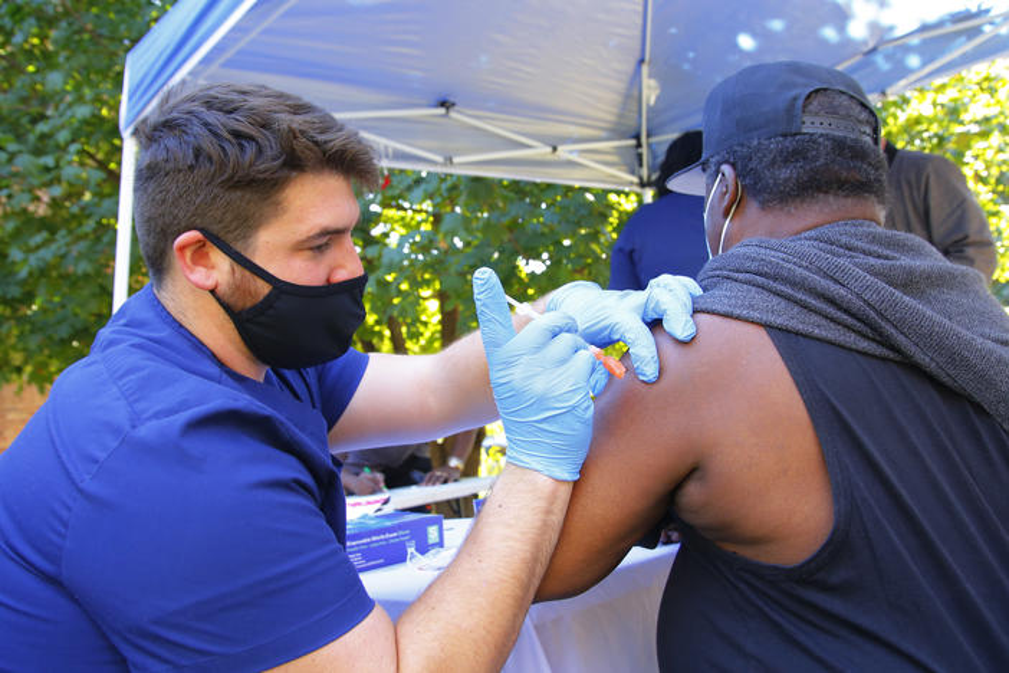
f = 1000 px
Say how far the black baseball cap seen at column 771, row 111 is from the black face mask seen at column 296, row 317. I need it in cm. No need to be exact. Approx. 44 cm
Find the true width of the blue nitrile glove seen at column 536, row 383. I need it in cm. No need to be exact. Approx. 9 cm
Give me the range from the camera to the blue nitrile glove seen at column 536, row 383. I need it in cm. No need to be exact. Approx. 83 cm
